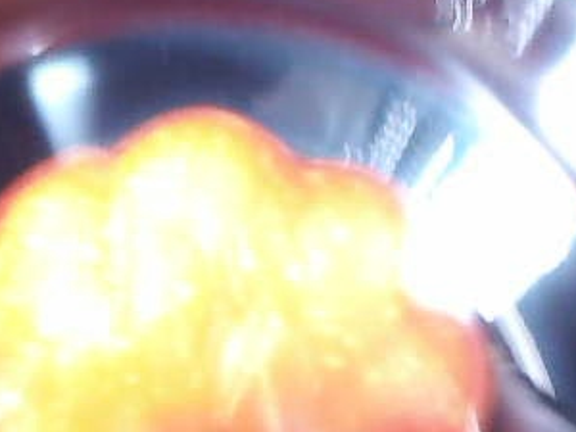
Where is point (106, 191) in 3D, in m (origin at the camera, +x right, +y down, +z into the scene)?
(-0.021, -0.003, 0.098)

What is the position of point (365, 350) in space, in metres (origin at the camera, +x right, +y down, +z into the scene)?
(0.008, 0.014, 0.094)

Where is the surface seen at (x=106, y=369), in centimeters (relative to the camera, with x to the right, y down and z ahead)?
(-1.9, 1.6, 9.0)

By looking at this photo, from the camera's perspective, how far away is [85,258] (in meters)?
0.095

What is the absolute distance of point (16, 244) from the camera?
9.5cm

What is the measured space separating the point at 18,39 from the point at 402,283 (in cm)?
11.3

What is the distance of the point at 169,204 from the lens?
9.7cm

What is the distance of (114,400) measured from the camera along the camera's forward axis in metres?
0.088

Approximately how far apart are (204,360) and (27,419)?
0.020 m

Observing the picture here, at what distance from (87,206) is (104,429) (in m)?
0.026

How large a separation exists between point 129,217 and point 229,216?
0.011 m

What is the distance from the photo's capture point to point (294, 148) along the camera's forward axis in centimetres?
18.6

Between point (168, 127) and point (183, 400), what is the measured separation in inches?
1.31

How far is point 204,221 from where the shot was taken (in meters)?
0.096

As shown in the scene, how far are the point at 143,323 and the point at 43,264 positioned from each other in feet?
0.045

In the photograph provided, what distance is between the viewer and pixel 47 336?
0.091 meters

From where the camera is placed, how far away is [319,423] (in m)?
0.089

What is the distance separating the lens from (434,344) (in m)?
0.098
